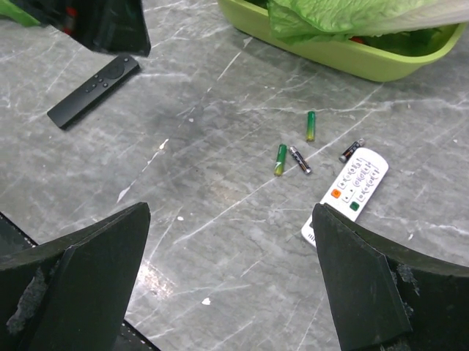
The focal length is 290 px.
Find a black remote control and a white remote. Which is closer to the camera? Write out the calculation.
Black remote control: pixel (111, 77), depth: about 43.0 cm
White remote: pixel (355, 184), depth: about 35.4 cm
Depths: 35.4 < 43.0
Closer: white remote
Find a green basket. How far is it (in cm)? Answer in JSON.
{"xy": [360, 60], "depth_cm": 37.4}
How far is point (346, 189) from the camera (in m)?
0.355
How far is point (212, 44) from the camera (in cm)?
45.8
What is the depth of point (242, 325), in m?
0.333
